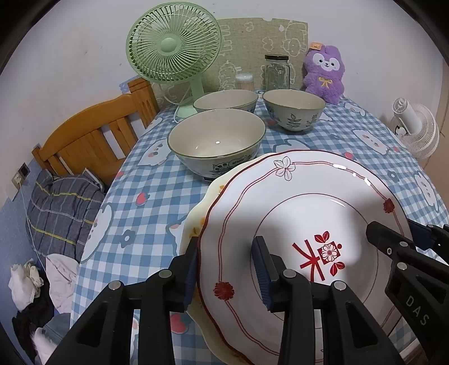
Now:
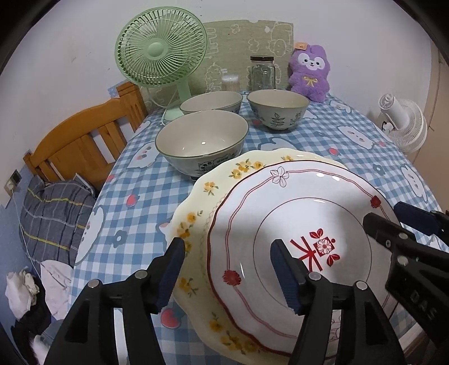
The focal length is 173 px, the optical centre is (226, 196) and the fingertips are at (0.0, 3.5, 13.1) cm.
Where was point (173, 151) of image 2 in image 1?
[186, 151]
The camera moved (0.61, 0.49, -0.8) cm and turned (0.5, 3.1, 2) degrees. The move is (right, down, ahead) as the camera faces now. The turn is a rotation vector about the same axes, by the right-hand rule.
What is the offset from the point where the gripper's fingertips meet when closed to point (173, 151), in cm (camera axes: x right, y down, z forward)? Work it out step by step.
Same point in image 1: (186, 151)
Lens distortion: small
Without the rotation = (186, 151) rotated by (-0.5, -3.1, -2) degrees = (175, 154)
Parallax in y = 154 - 151 = 3 px, too small to triangulate
Depth ≈ 22.8 cm
Right of the camera ≈ -7.4 cm
Down from the camera ≈ -6.2 cm
From the fingertips = (right, down, depth) - fingertips = (-7.4, -6.2, 22.8) - (0.0, 3.5, 13.1) = (-7.4, -9.7, 9.7) cm
Between the fingers? no
